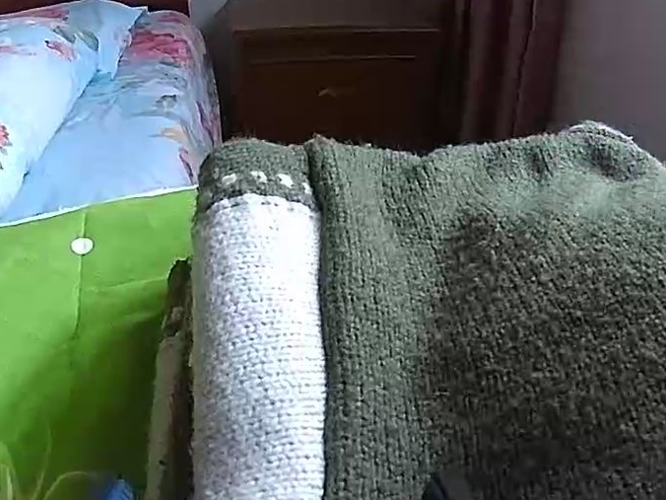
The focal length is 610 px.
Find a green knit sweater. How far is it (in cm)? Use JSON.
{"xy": [585, 345], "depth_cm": 13.2}
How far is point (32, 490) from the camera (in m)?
0.182
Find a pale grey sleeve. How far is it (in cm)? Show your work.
Position in the image: (255, 404)
Opposite edges: (193, 479), (324, 482)
Span in the image = sqrt((324 - 193)**2 + (482 - 479)**2) = 131 px
Actual span ~ 2.6 cm
Depth = focal length * actual span / span in the image = 610 * 2.6 / 131 = 12.1 cm
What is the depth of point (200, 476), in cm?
12.0
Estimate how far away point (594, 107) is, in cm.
111.3
